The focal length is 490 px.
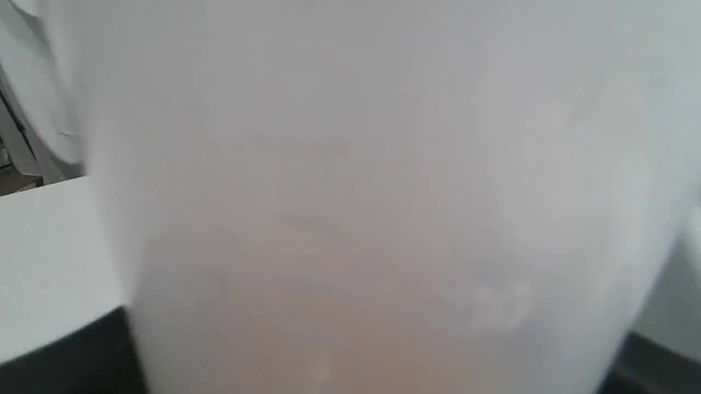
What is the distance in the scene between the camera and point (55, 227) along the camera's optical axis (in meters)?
0.67

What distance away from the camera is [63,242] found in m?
0.63

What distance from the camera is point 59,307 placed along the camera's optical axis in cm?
50.7

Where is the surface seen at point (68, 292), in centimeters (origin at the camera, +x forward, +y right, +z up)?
(53.3, -30.6, -11.6)

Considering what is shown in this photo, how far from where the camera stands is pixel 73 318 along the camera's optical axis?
49.3 cm

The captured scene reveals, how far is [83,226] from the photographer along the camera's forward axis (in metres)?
0.68

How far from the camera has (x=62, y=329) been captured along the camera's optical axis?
47.7cm

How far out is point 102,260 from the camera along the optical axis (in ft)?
1.97

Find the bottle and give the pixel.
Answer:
[384, 192]

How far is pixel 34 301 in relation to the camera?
51.2 cm

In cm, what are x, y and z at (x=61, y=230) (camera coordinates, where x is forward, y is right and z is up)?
(66.6, -39.2, -6.1)
